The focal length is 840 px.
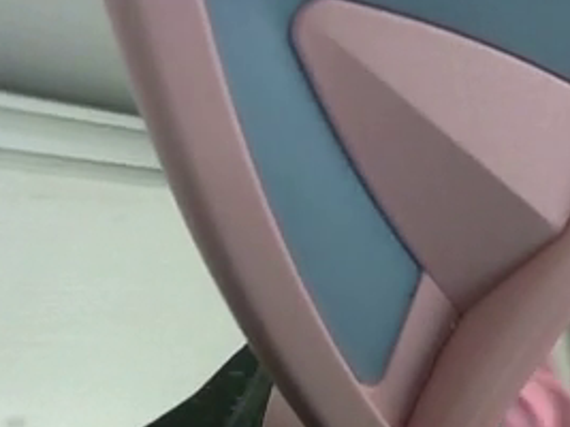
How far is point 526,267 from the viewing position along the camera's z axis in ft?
0.221

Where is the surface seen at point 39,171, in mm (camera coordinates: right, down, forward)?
(-164, -28, 576)

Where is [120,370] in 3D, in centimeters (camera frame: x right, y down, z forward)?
(-10.9, 10.4, 56.2)

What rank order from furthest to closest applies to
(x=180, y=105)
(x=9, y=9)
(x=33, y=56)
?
(x=33, y=56), (x=9, y=9), (x=180, y=105)

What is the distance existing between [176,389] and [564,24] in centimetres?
54.8

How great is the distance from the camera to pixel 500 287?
6.9 centimetres

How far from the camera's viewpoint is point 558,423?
0.691m

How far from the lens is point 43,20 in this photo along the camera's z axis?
54.4 cm

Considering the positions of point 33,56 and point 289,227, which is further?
point 33,56

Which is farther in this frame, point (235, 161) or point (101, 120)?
point (101, 120)

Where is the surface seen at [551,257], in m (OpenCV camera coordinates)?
(0.021, 0.003, 0.066)

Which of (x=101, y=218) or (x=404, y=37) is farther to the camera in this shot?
(x=101, y=218)

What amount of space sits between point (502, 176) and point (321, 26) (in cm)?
1.8

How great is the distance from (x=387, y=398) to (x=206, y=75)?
32mm

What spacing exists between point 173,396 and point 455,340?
53.0 centimetres

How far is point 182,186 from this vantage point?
6.4cm

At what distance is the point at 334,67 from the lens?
6.3 centimetres

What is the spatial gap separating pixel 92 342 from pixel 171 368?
6.1 cm

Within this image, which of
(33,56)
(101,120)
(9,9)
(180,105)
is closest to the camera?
(180,105)

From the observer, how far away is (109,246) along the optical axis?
0.588m

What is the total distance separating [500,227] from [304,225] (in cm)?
1.6

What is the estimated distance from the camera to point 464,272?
6.9 cm

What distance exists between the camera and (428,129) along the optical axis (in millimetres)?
65
